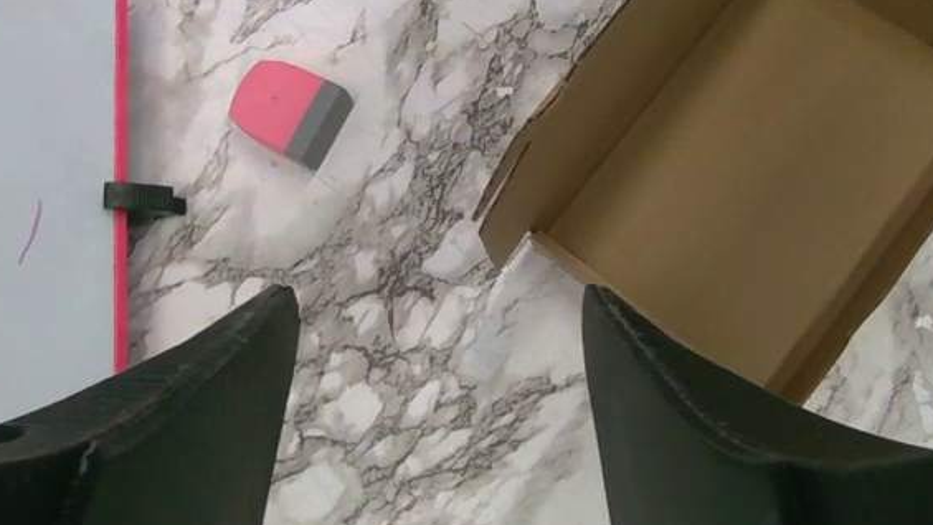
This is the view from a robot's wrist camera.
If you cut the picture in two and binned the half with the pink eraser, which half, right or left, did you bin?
left
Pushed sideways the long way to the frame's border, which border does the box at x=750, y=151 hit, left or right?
left
